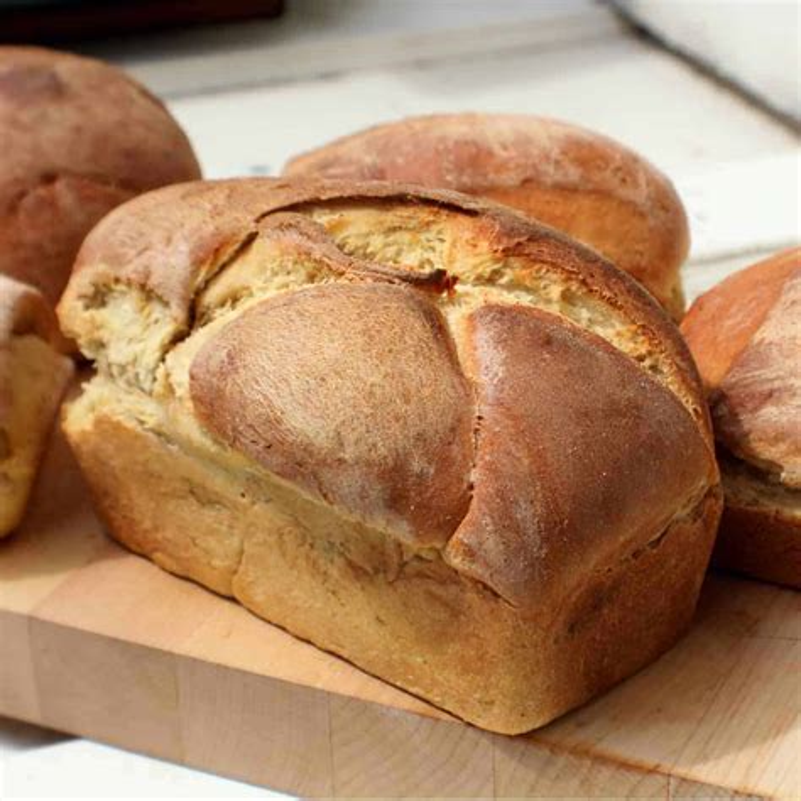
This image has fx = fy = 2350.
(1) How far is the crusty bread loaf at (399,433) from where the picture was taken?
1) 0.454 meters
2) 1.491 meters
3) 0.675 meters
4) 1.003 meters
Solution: 3
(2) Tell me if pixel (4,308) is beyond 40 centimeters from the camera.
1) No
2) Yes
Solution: 2
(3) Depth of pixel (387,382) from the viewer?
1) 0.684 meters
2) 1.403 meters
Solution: 1
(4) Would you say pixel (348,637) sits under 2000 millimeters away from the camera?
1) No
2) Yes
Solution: 2
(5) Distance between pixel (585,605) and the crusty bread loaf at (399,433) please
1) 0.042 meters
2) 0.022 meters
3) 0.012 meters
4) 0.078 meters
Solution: 4
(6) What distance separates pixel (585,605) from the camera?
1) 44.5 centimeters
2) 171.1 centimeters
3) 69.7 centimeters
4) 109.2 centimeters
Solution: 3
